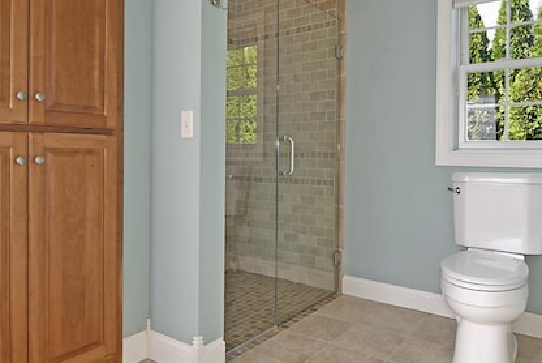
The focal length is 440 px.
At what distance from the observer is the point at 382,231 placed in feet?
9.50

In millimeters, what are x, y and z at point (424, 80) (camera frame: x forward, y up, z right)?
(2643, 623, 945)

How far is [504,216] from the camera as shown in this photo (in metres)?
2.21

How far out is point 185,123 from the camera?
2.01 metres

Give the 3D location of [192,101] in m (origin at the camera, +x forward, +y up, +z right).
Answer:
(1.99, 0.36, -0.35)

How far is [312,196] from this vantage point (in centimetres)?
295

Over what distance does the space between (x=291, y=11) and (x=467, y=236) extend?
1668mm

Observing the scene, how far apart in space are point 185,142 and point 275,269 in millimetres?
1078

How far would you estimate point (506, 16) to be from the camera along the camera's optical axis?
7.92ft

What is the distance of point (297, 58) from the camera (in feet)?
9.04

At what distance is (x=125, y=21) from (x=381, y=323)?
208cm

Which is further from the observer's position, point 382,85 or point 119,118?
point 382,85

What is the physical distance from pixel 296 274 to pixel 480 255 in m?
1.17

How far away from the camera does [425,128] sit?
2656 mm

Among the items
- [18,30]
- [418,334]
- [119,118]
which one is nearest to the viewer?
[18,30]

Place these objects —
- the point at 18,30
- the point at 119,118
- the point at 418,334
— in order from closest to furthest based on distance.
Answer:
the point at 18,30, the point at 119,118, the point at 418,334

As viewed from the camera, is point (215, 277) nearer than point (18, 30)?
No

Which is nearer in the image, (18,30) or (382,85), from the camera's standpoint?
(18,30)

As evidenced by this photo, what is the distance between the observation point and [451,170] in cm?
257

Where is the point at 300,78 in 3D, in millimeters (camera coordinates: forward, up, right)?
(2785, 654, 189)

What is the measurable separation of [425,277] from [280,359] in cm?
108

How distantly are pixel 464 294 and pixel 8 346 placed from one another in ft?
5.80

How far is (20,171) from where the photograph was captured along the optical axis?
5.66 feet
